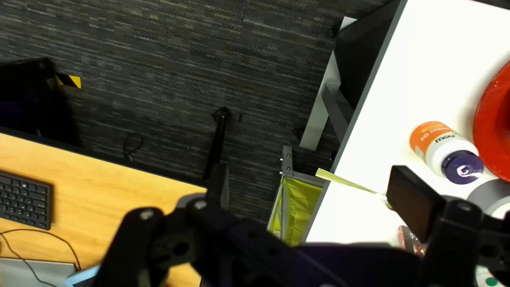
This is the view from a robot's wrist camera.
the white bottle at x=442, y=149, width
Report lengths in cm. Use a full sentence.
A grasp on the white bottle at x=442, y=149 requires a jaw opening of about 6.5 cm.
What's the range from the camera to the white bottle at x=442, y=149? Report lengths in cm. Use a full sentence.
The range from the camera to the white bottle at x=442, y=149 is 42.2 cm.
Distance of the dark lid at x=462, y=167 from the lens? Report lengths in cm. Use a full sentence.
The dark lid at x=462, y=167 lies at roughly 40.9 cm from the camera.
